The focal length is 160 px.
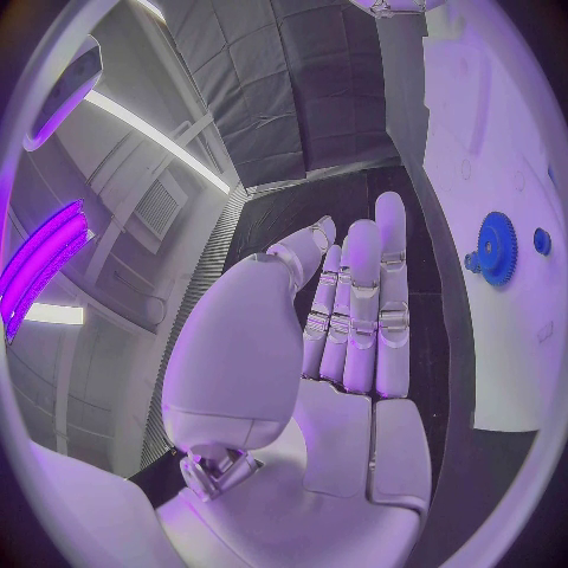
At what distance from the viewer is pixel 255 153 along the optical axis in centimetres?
108.5

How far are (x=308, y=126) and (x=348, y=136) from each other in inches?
11.12

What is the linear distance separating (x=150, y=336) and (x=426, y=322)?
205.0 centimetres

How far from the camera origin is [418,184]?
267 mm

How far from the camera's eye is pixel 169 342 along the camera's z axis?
1255 mm

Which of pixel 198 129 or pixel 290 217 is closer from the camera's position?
pixel 290 217

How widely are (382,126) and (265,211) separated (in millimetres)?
997

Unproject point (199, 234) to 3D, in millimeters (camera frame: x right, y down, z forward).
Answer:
(-1019, -474, 1699)

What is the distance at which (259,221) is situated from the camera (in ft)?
3.974

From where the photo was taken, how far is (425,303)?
1.900ft

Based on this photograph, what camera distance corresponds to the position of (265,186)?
140.0 cm

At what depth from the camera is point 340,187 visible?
1011 millimetres

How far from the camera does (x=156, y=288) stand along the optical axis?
1325 mm

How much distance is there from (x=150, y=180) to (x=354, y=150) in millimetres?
1802

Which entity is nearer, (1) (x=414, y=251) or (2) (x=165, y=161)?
(1) (x=414, y=251)

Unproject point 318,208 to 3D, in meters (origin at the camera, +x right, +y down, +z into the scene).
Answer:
(0.216, -0.406, 1.013)
